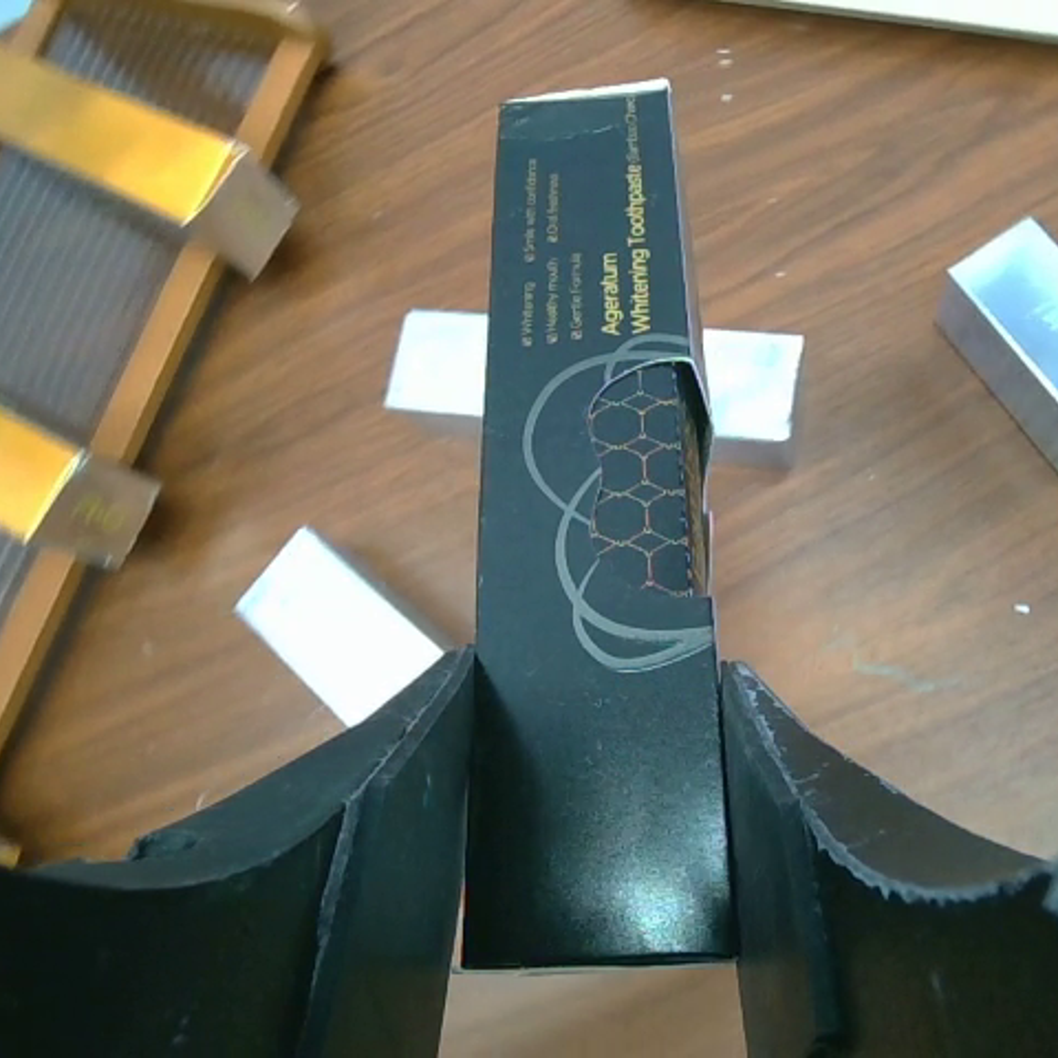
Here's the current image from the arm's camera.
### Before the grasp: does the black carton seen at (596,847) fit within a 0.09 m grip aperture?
Yes

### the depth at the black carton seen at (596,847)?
The black carton seen at (596,847) sits 0.123 m from the camera.

